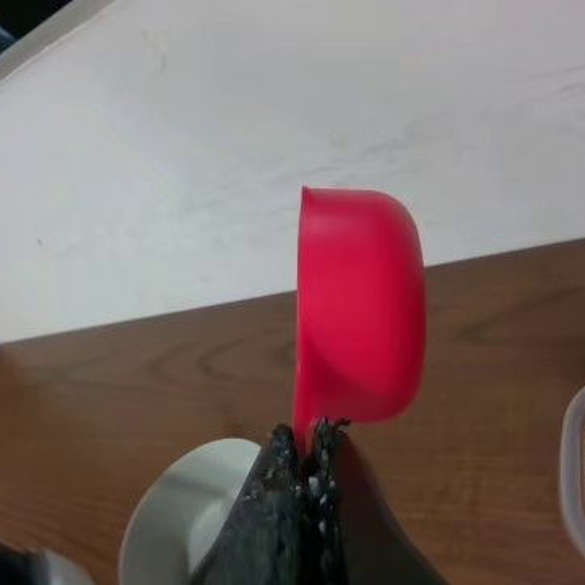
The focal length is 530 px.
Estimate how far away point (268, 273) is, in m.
0.648
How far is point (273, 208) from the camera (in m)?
0.580
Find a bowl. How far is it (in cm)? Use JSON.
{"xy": [184, 509], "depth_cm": 38.1}
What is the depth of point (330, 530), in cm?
6.6
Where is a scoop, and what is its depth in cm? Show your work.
Position in the image: (359, 260)
Edge pixels: (357, 421), (364, 191)
Apparent size = √((364 − 357)² + (421 − 191)²) = 230 px
Physical size ≈ 4.8 cm
Depth = focal length × physical size / apparent size = 530 × 4.8 / 230 = 11.1 cm
